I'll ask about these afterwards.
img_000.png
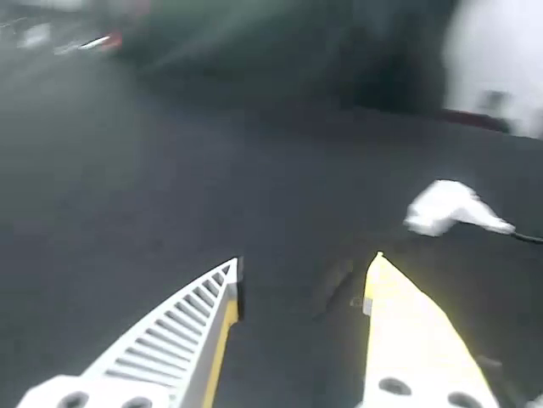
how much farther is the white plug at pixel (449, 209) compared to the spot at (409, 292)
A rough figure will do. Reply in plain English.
Approximately 233 mm.
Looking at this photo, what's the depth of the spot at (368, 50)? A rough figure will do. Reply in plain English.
I'd estimate 451 mm.
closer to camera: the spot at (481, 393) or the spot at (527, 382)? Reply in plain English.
Should be the spot at (481, 393).
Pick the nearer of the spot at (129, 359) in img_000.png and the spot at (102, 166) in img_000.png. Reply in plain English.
The closer one is the spot at (129, 359) in img_000.png.
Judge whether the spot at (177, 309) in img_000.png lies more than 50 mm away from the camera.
Yes
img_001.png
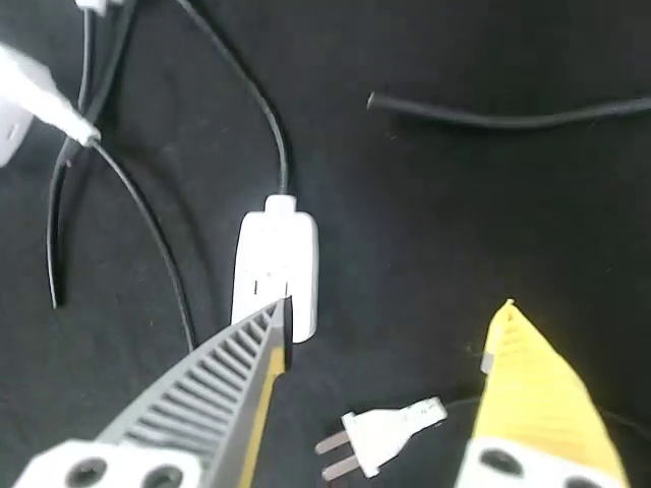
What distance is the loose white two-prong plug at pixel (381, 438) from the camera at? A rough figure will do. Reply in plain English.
Somewhere near 185 mm.
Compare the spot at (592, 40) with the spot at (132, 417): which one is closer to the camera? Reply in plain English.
The spot at (132, 417) is nearer the lens.
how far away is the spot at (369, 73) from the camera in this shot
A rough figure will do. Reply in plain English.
It's roughly 192 mm from the lens.
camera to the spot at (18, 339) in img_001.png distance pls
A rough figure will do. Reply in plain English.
209 mm or so.
